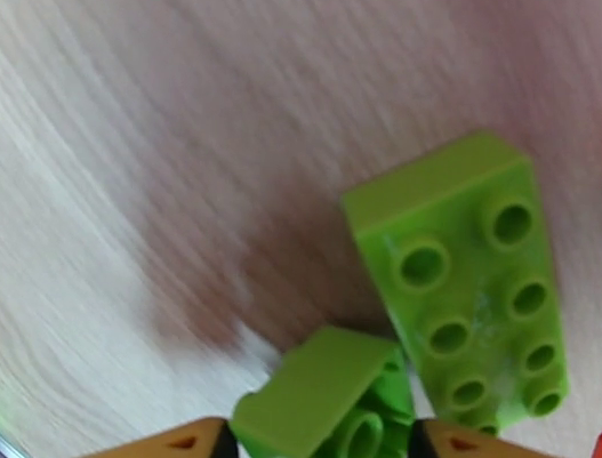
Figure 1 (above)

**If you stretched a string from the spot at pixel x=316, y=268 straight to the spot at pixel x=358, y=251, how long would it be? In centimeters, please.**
0.9 cm

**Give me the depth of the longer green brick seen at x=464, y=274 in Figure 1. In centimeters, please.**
7.8 cm

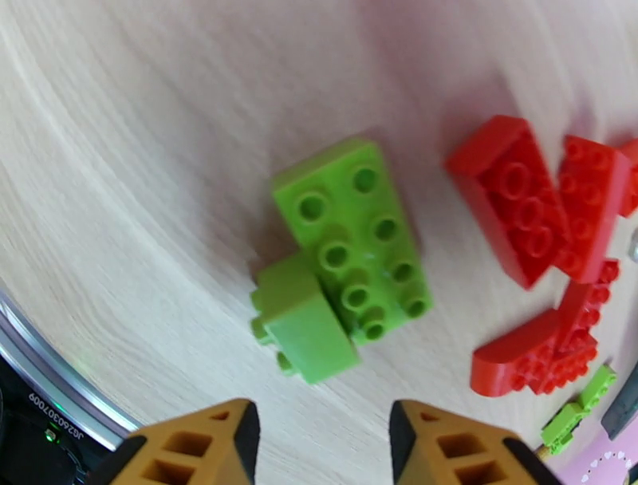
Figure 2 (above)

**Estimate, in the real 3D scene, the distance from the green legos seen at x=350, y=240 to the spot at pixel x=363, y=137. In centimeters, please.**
3.6 cm

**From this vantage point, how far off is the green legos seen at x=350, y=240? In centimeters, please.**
9.6 cm

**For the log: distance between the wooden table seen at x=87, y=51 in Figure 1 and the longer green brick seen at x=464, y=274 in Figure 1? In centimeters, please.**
7.8 cm

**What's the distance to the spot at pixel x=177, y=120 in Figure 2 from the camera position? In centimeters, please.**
9.2 cm

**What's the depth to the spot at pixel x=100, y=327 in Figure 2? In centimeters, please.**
11.5 cm

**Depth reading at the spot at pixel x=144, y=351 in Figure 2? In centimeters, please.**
12.3 cm

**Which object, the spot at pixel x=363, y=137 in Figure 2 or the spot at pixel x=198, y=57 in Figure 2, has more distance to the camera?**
The spot at pixel x=363, y=137 in Figure 2

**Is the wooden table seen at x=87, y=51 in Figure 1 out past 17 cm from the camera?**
No

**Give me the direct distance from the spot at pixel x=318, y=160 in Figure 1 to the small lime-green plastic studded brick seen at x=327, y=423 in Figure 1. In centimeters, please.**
4.8 cm

